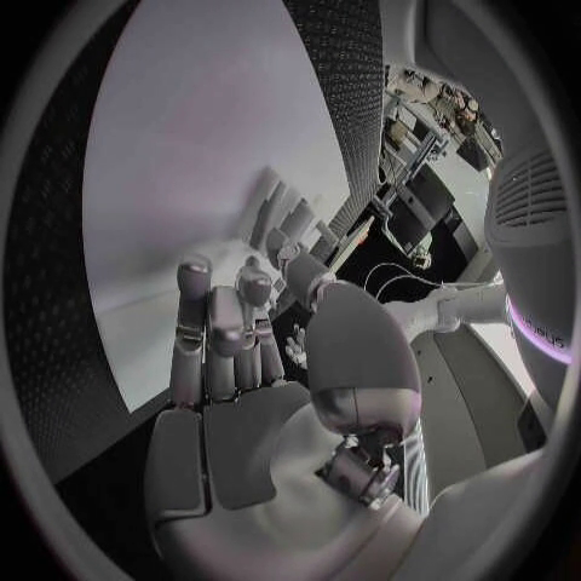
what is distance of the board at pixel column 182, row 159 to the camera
around 6.1 centimeters
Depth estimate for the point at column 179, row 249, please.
around 9.9 centimeters
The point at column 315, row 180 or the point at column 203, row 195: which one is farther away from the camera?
the point at column 315, row 180
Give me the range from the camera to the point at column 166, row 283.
around 10.8 centimeters
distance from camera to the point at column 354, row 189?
around 32.5 centimeters
